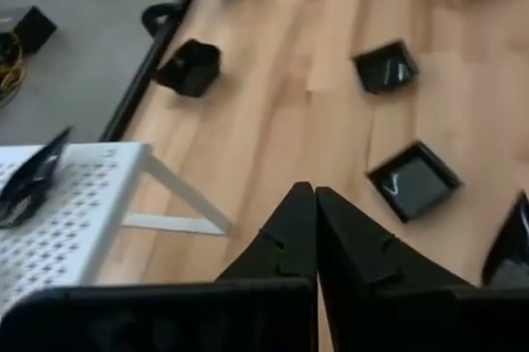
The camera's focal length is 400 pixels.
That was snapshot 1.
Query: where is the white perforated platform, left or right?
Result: left
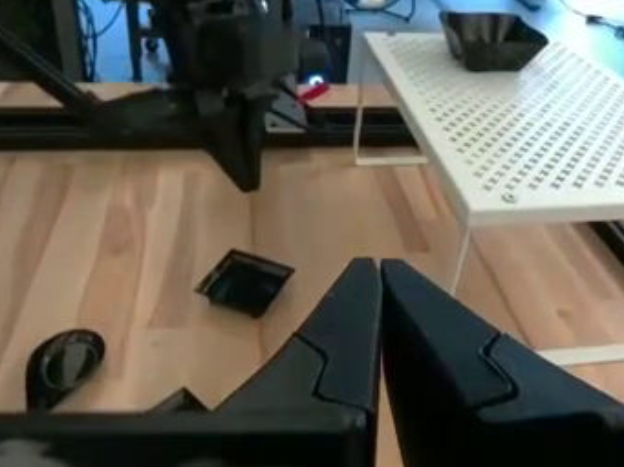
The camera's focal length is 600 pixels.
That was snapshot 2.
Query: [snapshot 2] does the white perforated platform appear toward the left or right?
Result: right
